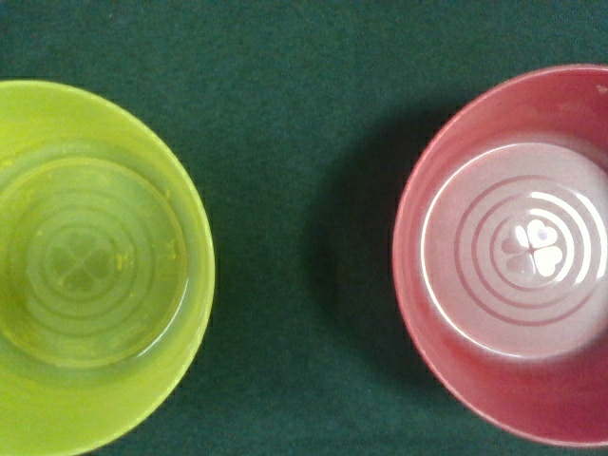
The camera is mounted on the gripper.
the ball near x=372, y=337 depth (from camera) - no ball in this image
pink-red bowl visible - yes
yellow bowl (x, y) - x=90, y=271
